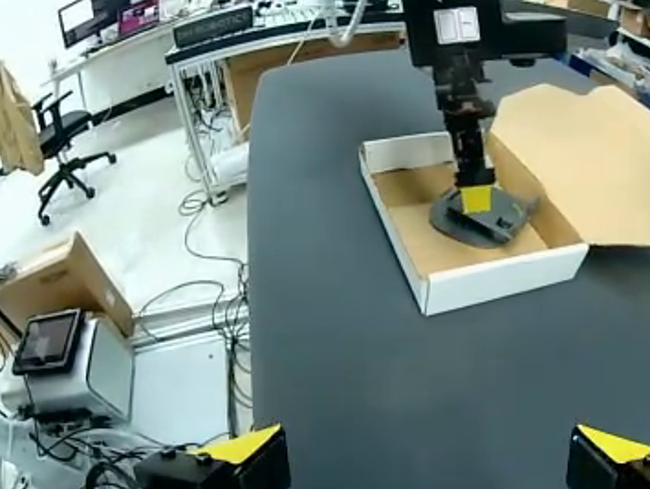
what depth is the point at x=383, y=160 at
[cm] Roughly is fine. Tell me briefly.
The estimated depth of the point at x=383, y=160 from the camera is 41 centimetres.
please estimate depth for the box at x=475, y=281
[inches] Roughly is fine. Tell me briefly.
The box at x=475, y=281 has a depth from the camera of 10 inches.
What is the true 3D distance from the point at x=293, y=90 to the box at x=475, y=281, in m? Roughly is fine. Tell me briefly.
The box at x=475, y=281 lies at a distance from the point at x=293, y=90 of about 0.51 metres.
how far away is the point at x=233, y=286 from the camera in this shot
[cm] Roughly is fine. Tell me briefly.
The range from the camera to the point at x=233, y=286 is 135 centimetres.
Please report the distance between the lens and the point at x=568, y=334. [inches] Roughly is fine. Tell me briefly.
The range from the camera to the point at x=568, y=334 is 9 inches.
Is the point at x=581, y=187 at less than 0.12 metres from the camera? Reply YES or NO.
NO.
